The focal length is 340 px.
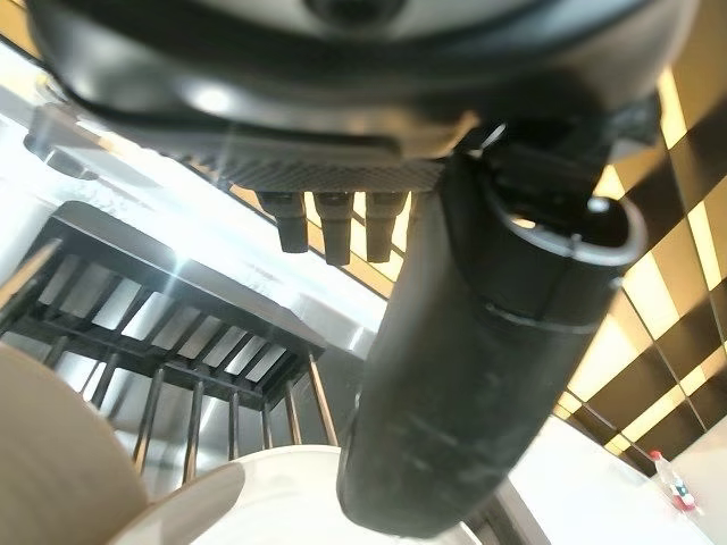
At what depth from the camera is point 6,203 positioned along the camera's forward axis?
225 mm

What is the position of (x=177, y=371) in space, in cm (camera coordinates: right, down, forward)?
(-16.7, 7.1, 28.6)

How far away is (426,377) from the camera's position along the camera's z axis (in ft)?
0.20

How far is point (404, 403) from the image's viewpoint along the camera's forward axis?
0.07 m

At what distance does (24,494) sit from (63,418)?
26 mm

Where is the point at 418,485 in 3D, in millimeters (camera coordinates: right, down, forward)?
(8, 41, 70)

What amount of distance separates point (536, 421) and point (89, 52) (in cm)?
8.6

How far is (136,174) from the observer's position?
263 mm

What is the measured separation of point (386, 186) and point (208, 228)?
10.41 inches

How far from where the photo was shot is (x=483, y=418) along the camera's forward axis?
0.06 metres

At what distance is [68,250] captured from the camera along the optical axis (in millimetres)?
232

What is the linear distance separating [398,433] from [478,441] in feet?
0.05

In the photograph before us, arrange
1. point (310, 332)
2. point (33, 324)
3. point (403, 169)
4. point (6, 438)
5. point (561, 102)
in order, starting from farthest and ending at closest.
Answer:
point (310, 332) > point (33, 324) > point (6, 438) > point (403, 169) > point (561, 102)

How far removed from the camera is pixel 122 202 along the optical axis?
0.26 meters

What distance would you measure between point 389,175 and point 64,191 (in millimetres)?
285

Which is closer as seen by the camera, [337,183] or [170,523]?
[337,183]

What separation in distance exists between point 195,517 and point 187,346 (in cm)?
17.4

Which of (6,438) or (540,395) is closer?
(540,395)

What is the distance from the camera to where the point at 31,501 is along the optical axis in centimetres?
11.5

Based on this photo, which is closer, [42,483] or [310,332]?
[42,483]

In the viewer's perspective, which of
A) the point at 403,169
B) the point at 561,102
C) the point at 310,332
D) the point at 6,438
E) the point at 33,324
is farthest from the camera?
the point at 310,332

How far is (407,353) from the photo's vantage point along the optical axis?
63mm

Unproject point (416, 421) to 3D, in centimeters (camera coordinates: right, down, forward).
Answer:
(0.7, 2.6, 6.5)
